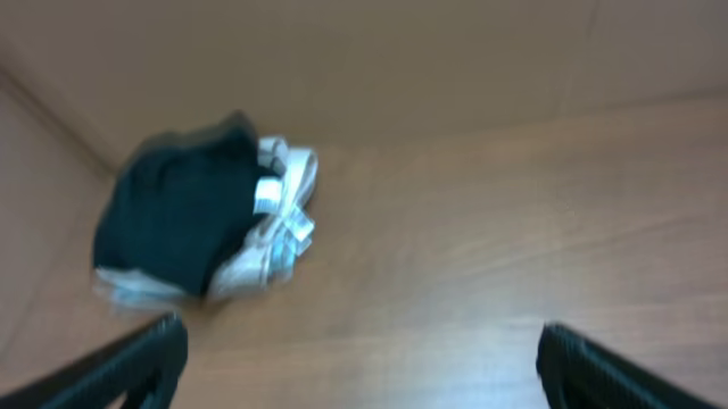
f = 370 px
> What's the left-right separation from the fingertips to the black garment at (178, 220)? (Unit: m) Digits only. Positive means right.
-0.23
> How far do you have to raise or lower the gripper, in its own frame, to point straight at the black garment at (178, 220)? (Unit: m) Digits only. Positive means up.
-0.14
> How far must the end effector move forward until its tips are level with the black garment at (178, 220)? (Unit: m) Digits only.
0.33
